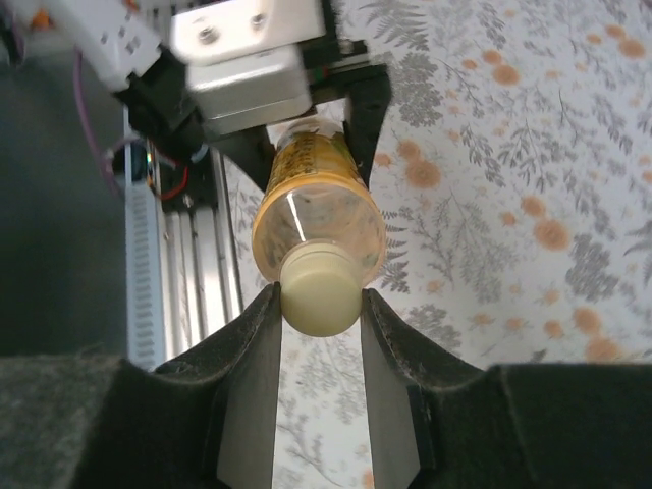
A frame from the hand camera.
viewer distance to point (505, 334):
0.438 metres
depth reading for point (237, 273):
0.480 metres
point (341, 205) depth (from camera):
0.174 metres
